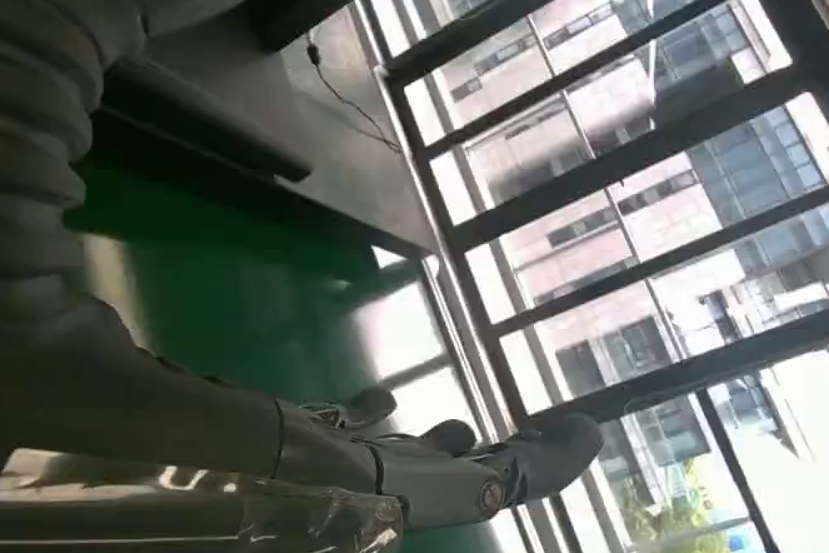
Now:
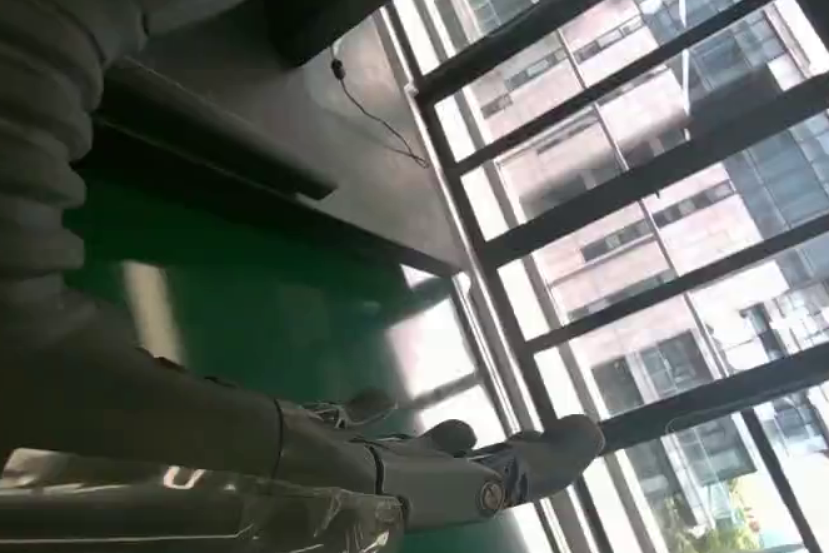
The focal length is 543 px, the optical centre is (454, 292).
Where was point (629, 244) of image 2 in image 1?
[594, 231]
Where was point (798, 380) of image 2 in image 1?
[749, 364]
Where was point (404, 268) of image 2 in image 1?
[375, 250]
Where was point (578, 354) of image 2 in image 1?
[543, 338]
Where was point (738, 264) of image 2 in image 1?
[698, 252]
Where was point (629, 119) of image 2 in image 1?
[596, 107]
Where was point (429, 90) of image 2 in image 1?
[399, 73]
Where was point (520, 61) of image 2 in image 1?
[490, 46]
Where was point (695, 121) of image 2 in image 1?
[660, 111]
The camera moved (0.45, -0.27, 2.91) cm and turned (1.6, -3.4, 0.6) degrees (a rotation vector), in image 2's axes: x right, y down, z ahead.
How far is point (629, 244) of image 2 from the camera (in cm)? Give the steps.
In image 1: (594, 231)
Lens distortion: small
Corrected for the turn = (594, 231) rotated by (-1.6, 3.4, -0.6) degrees = (628, 244)
Parallax in x = 628 - 629 = -1 px, too small to triangulate
Depth by eye ~ 317.1 cm
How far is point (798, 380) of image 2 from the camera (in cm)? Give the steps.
In image 1: (749, 364)
Lens distortion: small
Corrected for the turn = (749, 364) rotated by (-1.6, 3.4, -0.6) degrees = (794, 379)
Parallax in x = 794 - 798 = -4 px, too small to triangulate
Depth by eye ~ 268.2 cm
